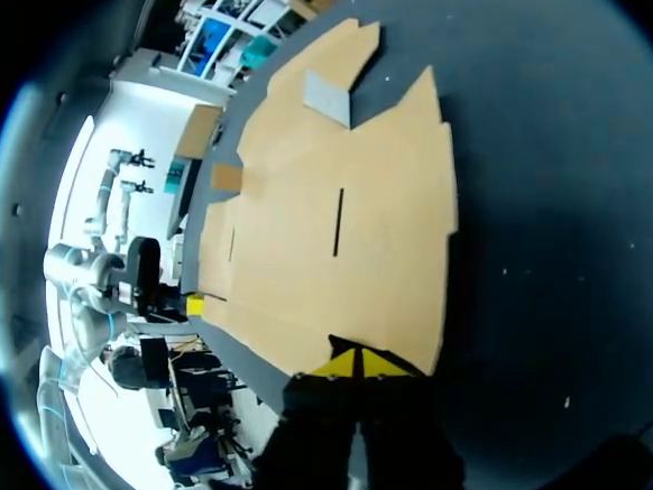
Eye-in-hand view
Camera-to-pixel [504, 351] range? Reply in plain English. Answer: It's 66 millimetres away.
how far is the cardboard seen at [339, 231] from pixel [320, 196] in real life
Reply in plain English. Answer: ~35 millimetres
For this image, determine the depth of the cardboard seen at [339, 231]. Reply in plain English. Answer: That's 143 millimetres.
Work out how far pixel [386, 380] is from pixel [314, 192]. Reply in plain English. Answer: 137 millimetres
